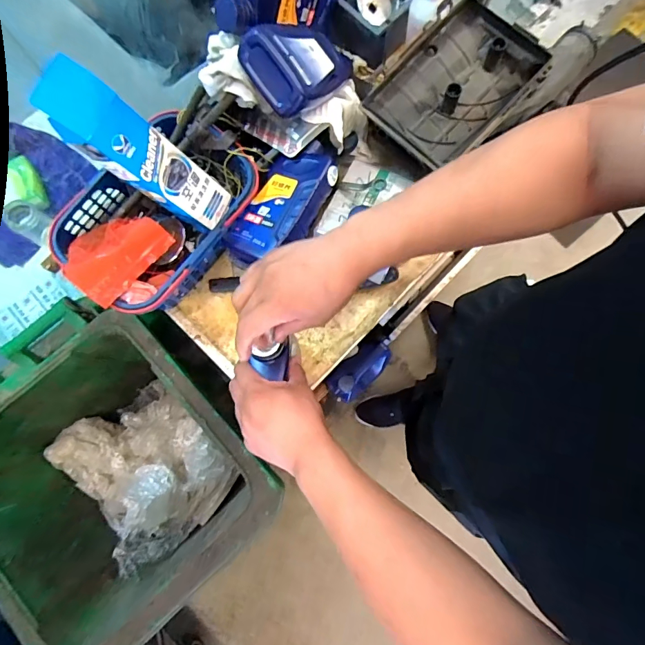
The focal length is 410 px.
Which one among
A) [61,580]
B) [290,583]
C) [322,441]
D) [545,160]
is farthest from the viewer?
[290,583]

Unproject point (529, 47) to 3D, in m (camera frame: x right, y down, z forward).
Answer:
(0.350, -0.466, 0.686)

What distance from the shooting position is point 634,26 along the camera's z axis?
196.2cm

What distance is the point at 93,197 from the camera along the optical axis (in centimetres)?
66.1

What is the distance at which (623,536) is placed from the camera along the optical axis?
229 mm

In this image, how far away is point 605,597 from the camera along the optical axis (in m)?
0.227

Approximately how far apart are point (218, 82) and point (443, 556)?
66.6cm

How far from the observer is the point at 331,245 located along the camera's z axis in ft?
1.349

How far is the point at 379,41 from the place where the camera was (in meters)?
0.724

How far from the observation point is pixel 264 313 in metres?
0.408

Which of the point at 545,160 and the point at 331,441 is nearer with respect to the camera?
the point at 545,160

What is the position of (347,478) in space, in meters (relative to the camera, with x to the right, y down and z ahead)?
(0.025, 0.161, 0.416)

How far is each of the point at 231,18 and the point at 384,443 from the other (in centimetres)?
130.9

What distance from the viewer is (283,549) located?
4.666ft

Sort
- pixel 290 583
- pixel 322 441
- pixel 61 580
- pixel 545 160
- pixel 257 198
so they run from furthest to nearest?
pixel 290 583 > pixel 61 580 > pixel 257 198 > pixel 322 441 > pixel 545 160

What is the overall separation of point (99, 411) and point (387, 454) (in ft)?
3.128

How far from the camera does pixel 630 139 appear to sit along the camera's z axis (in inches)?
12.37

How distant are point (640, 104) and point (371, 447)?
133.6cm

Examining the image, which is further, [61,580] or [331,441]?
[61,580]

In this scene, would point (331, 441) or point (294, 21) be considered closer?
point (331, 441)

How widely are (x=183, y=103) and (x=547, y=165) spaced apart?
0.829 m

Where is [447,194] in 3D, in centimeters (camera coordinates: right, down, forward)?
(11.7, -12.0, 38.1)

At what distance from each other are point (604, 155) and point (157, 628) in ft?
2.948
